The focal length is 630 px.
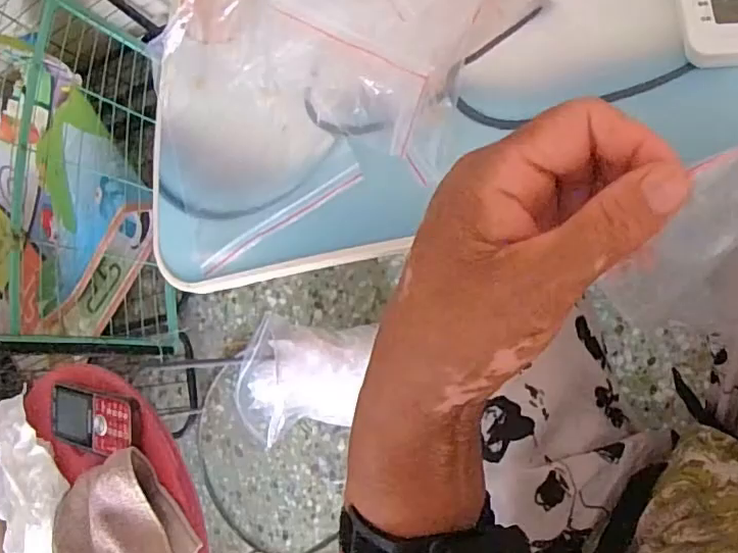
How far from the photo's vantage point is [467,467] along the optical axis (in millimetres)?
248

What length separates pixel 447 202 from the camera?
0.699 ft

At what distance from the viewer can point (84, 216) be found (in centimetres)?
110.0

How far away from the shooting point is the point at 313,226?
0.368 meters

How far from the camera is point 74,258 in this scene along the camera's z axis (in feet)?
3.787

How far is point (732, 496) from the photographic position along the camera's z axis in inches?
12.08

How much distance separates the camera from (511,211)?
0.668 ft

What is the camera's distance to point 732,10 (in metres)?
0.280

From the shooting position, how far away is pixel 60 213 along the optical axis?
1.170 meters
